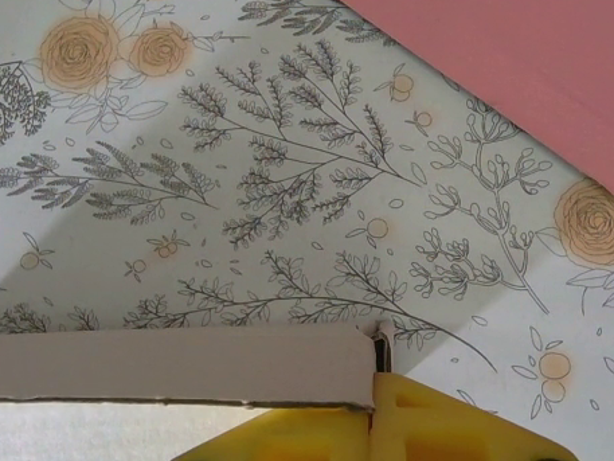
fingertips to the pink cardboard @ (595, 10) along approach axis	17.2 centimetres
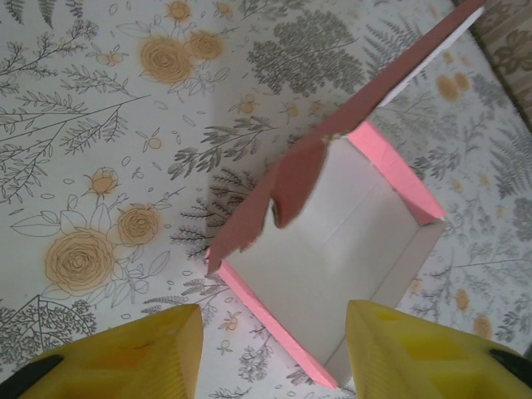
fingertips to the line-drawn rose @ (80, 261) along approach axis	10.1 centimetres
